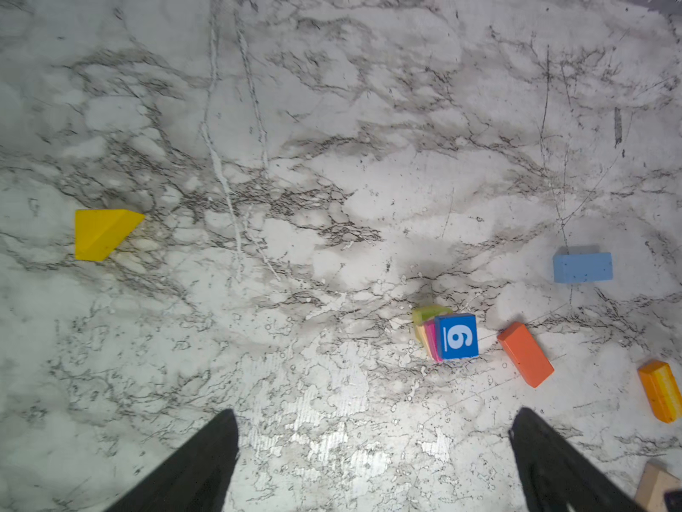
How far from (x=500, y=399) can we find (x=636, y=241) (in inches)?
9.46

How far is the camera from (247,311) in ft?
0.997

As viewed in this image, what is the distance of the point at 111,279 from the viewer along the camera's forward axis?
30.7 centimetres

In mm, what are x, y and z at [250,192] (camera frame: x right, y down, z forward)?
(-91, -61, 311)

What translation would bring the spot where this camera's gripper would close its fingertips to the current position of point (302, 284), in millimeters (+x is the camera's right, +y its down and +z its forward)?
(-48, -25, 213)

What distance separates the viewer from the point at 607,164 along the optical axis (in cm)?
30.9

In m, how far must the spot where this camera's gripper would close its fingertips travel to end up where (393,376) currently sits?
0.222

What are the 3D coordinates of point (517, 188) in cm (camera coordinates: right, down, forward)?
(20.3, -7.2, 30.8)

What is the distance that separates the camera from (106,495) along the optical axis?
29.6 centimetres

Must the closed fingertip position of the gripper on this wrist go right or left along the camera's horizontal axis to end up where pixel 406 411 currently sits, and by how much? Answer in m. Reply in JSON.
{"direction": "right", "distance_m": 0.061}

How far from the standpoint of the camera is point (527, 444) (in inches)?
3.06

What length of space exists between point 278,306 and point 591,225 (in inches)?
14.40

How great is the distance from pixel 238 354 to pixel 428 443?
217 millimetres

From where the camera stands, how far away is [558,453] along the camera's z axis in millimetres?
66

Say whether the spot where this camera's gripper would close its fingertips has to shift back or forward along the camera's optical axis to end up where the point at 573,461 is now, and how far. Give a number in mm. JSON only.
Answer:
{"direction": "back", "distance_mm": 29}

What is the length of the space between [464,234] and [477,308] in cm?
7.8

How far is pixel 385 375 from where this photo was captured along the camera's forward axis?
298mm

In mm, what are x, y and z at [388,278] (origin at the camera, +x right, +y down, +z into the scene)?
(53, 23, 304)

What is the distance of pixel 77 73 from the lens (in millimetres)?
319

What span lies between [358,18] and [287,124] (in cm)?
13.8

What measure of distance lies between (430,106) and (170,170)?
28.2 centimetres

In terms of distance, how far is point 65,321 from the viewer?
30.5 cm
